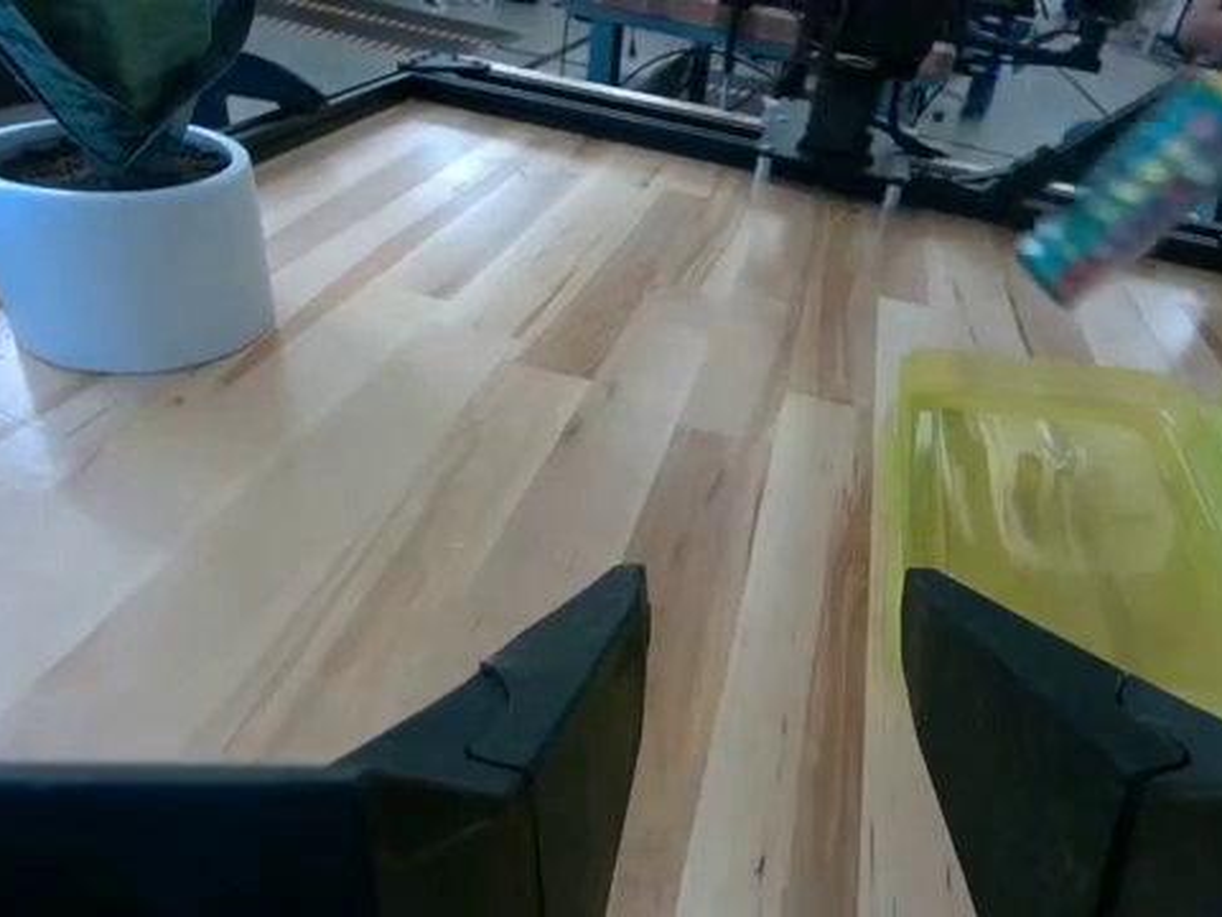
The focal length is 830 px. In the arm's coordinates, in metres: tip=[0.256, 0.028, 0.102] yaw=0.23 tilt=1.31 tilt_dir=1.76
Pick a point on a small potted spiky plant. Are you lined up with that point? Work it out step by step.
Small potted spiky plant: pixel (105, 189)
Where the gripper would land, going straight down: below the image
Gap right in the image ≈ -0.233 m
Gap up in the image ≈ 0.231 m
Image right, in the arm's axes = (cos(yaw), sin(yaw)) = (cos(0.23), sin(0.23)) = (0.974, 0.228)
Image up, in the arm's axes = (-sin(yaw), cos(yaw)) = (-0.228, 0.974)
Move = gap right × image right + gap up × image up = -0.233 × (0.974, 0.228) + 0.231 × (-0.228, 0.974) = (-0.280, 0.172) m
Goal = tip + move = (0.256, 0.028) + (-0.280, 0.172) = (-0.024, 0.200) m
Length of the move = √((-0.280)² + 0.172²) = 0.329 m
Lined up (within 0.02 m)? 0.329 ≥ 0.02, so no
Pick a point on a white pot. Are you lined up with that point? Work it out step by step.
White pot: pixel (128, 268)
Where the gripper would land, going straight down: below the image
Gap right in the image ≈ -0.221 m
Gap up in the image ≈ 0.214 m
Image right, in the arm's axes = (cos(yaw), sin(yaw)) = (cos(0.23), sin(0.23)) = (0.974, 0.228)
Image up, in the arm's axes = (-sin(yaw), cos(yaw)) = (-0.228, 0.974)
Move = gap right × image right + gap up × image up = -0.221 × (0.974, 0.228) + 0.214 × (-0.228, 0.974) = (-0.264, 0.158) m
Goal = tip + move = (0.256, 0.028) + (-0.264, 0.158) = (-0.008, 0.186) m
Length of the move = √((-0.264)² + 0.158²) = 0.308 m
Lined up (within 0.02 m)? 0.308 ≥ 0.02, so no
